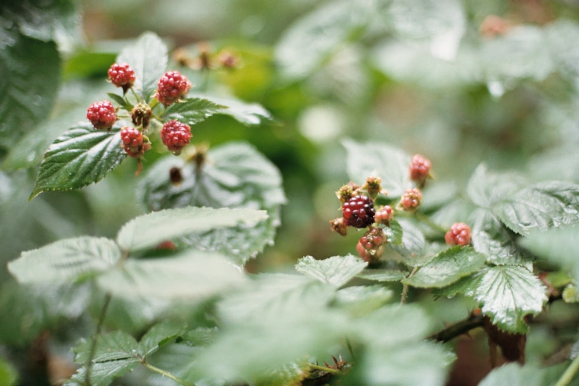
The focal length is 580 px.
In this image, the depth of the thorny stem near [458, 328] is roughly 10.2 in.
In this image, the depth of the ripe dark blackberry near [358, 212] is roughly 9.7 in.
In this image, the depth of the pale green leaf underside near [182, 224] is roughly 8.3 in.
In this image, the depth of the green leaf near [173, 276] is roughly 7.6 in.
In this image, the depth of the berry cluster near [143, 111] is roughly 9.8 in.
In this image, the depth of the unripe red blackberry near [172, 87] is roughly 9.8 in.
